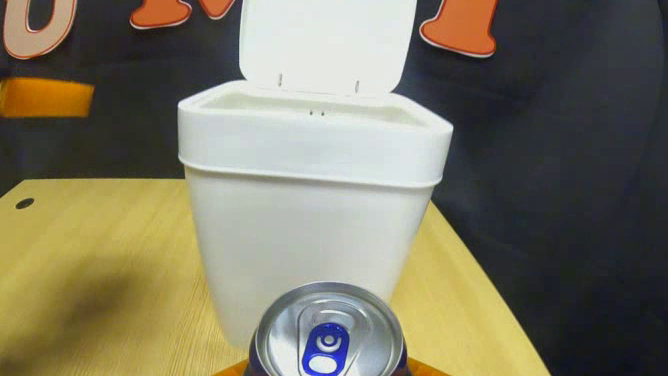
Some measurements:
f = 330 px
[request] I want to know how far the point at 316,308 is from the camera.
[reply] About 11.2 cm from the camera.
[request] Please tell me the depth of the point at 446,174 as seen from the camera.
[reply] I'd estimate 67.8 cm.
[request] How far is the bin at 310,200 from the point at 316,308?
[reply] 11.5 cm or so.
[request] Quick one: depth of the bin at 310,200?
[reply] Around 21.9 cm.
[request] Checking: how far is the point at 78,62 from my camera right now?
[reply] Its depth is about 41.7 cm.
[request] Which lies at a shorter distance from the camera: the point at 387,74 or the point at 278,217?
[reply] The point at 278,217, by the look of it.
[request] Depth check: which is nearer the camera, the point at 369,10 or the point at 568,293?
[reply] The point at 369,10, by the look of it.
